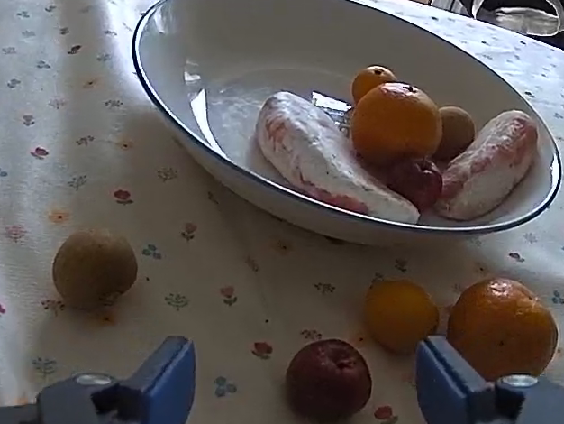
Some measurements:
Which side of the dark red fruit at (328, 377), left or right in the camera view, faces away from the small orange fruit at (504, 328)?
left
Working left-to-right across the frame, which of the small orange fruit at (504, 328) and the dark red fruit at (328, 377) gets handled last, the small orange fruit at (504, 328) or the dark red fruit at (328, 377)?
the small orange fruit
